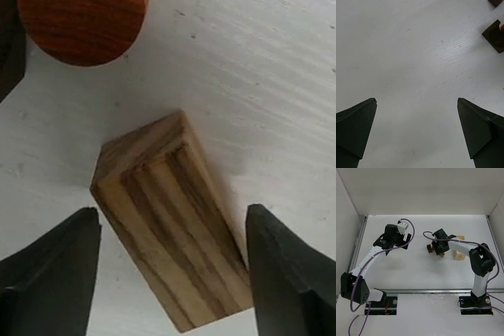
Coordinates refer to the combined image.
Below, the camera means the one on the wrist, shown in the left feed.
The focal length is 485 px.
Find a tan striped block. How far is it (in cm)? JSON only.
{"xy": [163, 236], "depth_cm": 13.5}
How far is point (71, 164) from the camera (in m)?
0.156
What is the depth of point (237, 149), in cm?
15.7
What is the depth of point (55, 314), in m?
0.098
